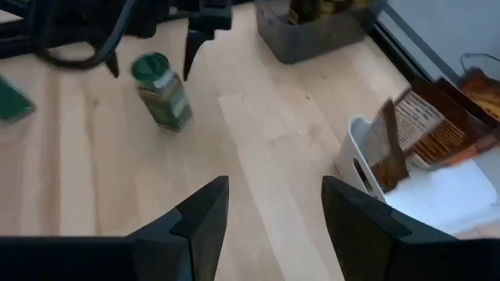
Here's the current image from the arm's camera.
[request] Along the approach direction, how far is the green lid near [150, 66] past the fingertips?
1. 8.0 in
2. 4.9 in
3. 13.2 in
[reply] 1
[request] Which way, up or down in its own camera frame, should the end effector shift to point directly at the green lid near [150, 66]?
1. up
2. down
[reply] 1
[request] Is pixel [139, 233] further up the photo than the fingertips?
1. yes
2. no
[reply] 2
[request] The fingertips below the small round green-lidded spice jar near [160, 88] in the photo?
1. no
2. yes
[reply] 2
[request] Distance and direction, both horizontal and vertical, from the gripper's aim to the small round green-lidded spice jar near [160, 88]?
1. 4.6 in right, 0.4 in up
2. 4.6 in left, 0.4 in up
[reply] 2
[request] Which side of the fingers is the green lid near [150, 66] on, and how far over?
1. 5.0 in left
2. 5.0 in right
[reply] 1
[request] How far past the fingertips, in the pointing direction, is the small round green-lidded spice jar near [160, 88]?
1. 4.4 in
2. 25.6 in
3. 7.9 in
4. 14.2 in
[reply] 3
